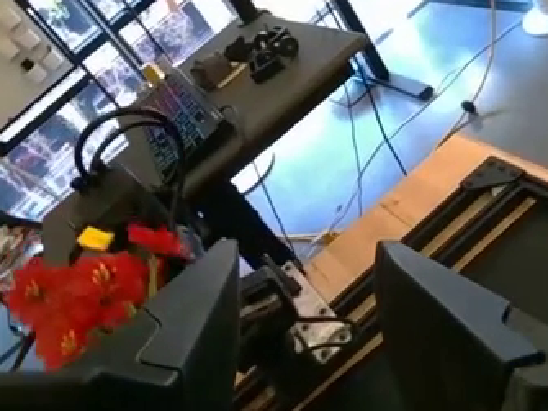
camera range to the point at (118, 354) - 0.062 meters
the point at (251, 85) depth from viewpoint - 1.030 meters
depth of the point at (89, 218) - 0.421 meters
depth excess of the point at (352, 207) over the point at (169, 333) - 2.146 meters
